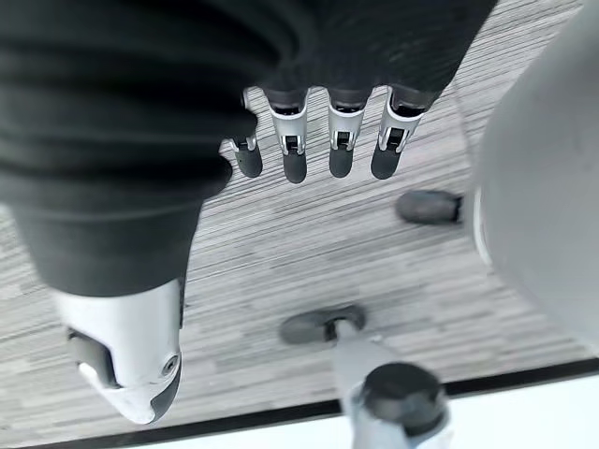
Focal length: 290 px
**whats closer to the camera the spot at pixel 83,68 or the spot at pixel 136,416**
The spot at pixel 83,68.

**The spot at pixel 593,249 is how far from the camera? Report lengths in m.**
0.154 meters.

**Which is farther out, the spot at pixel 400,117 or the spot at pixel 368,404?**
The spot at pixel 368,404.

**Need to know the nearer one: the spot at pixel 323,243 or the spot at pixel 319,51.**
The spot at pixel 319,51.

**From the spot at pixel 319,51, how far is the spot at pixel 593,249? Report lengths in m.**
0.182 meters.

